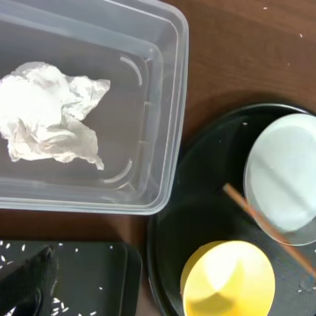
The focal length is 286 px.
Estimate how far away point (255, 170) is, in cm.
39.7
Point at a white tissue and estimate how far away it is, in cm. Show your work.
Pixel: (46, 115)
Edges: (42, 159), (51, 65)
Apparent size = sqrt((51 - 42)**2 + (159 - 65)**2) = 94 px
True size ~ 9.3 cm
Depth = focal length * true size / apparent size = 286 * 9.3 / 94 = 28.3 cm
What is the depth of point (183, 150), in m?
0.359
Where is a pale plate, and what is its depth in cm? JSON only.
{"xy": [296, 177], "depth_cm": 42.4}
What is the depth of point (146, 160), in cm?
33.8
